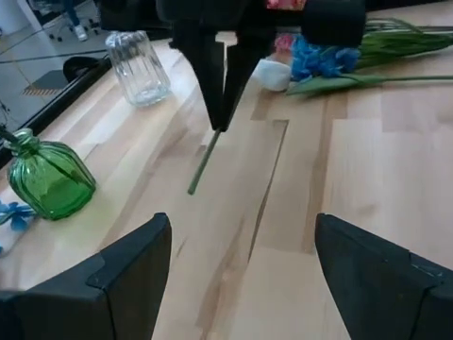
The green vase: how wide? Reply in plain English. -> Something like 8.1 centimetres.
